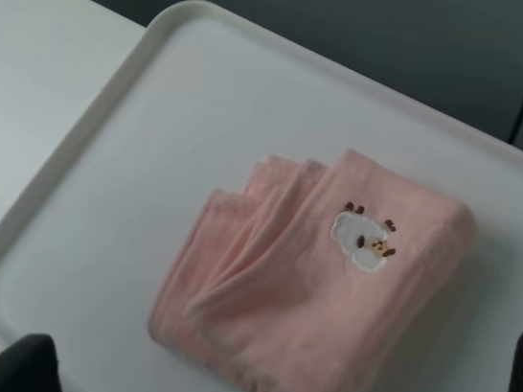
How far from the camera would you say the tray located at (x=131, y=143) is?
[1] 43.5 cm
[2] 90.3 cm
[1] 43.5 cm

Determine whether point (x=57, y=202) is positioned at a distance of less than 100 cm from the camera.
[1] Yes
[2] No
[1] Yes

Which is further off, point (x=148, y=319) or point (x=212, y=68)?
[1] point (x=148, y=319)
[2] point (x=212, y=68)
[2] point (x=212, y=68)

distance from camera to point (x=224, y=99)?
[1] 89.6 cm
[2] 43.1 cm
[2] 43.1 cm

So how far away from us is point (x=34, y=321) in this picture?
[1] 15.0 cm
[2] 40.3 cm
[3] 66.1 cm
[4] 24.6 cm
[2] 40.3 cm

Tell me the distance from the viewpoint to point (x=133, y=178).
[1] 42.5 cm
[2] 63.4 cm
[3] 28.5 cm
[1] 42.5 cm

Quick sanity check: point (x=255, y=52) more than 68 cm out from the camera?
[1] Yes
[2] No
[2] No

